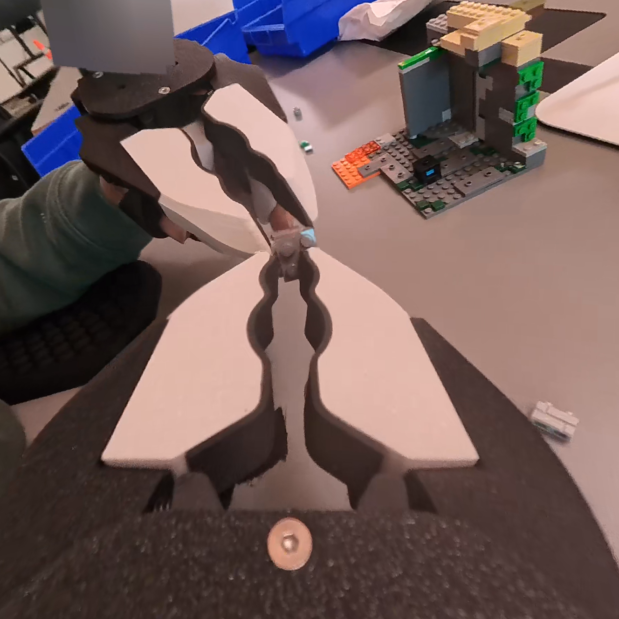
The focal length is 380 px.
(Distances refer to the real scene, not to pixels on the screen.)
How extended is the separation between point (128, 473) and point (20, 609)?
0.020m

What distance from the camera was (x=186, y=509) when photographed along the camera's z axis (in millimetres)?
58

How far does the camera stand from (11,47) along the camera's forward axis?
4.234 meters

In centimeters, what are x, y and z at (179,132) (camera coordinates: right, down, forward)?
(-6.3, -8.6, 17.1)

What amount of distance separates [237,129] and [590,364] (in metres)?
0.206

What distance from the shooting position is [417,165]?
0.299m

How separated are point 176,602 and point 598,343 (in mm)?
222

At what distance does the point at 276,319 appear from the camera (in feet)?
0.905

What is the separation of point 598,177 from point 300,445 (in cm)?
26.5

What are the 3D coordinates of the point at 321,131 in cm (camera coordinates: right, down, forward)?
(1.2, -21.1, 42.4)

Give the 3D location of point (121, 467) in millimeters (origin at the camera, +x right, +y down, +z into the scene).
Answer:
(-32, 26, 64)

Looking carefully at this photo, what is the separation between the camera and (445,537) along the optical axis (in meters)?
0.054

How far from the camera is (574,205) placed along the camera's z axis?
253 mm

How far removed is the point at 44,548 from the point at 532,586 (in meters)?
0.064

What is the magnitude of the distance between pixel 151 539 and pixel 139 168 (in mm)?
156

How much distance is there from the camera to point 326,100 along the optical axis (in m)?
0.466

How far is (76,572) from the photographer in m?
0.048

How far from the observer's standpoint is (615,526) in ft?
0.524
